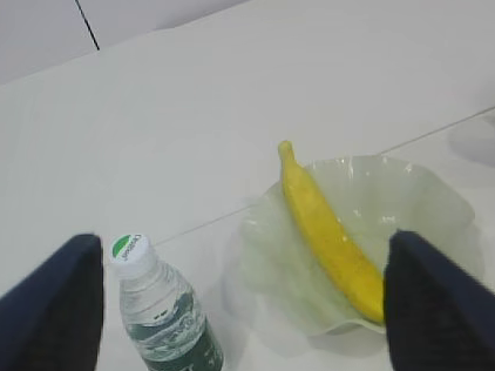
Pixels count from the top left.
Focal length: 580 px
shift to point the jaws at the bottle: Left 52 mm, down 219 mm
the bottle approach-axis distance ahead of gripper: 242 mm
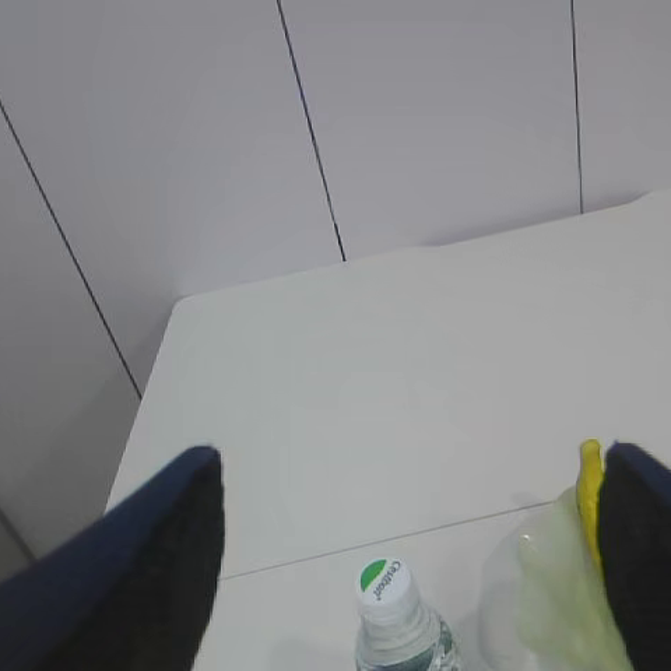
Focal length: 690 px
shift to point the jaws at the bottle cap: Left 8 mm, down 189 mm
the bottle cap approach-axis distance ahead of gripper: 181 mm
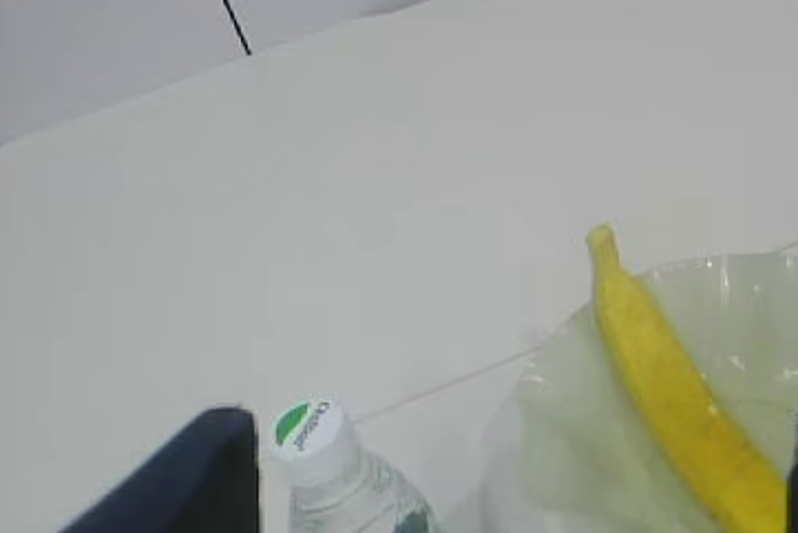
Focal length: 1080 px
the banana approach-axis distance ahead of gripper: 348 mm
